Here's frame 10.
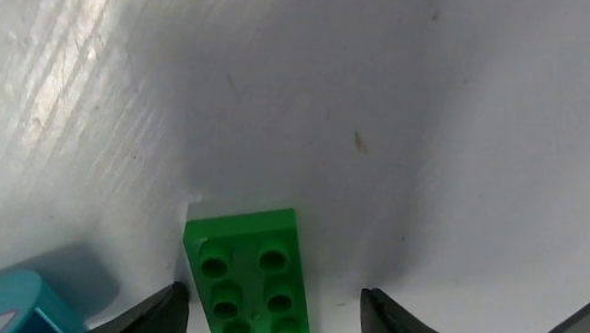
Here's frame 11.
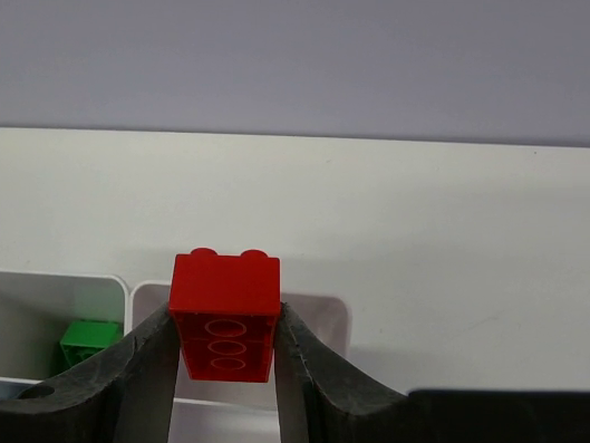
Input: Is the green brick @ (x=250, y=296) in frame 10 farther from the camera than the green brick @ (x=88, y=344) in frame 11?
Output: No.
